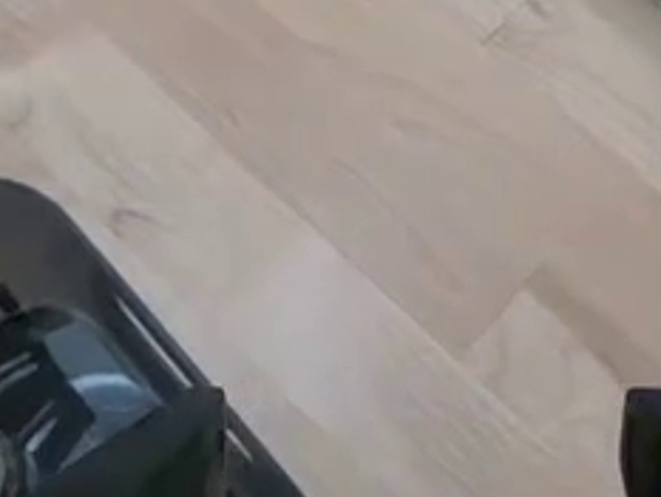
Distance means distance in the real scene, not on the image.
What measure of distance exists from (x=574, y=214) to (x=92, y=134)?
16.6 cm

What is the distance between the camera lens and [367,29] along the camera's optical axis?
330 mm

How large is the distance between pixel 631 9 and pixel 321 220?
143 mm

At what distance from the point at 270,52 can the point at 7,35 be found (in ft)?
0.297

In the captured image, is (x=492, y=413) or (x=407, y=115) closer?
(x=492, y=413)

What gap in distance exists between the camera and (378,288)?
303 millimetres

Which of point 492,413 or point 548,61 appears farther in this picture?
point 548,61

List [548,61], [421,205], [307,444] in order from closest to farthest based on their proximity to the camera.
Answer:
[307,444] < [421,205] < [548,61]

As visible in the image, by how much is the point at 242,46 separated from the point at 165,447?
25.5 centimetres

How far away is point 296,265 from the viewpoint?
303 mm

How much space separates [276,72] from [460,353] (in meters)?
0.116

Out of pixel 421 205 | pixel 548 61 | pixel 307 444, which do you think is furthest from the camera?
pixel 548 61

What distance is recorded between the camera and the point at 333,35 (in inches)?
12.93

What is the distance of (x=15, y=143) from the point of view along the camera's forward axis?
12.06 inches

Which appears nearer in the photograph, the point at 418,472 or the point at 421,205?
the point at 418,472

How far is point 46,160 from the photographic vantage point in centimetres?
30.6

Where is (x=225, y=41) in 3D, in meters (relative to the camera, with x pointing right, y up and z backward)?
(-0.037, 0.072, -0.324)

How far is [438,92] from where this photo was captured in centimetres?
32.5

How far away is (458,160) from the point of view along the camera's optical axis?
0.318m

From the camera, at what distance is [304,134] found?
31.6cm

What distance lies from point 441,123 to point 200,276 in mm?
99

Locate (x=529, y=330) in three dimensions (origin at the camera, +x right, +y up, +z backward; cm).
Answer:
(6.6, -2.7, -30.3)

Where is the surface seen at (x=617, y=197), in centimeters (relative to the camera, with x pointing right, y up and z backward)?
(10.0, 1.8, -31.9)
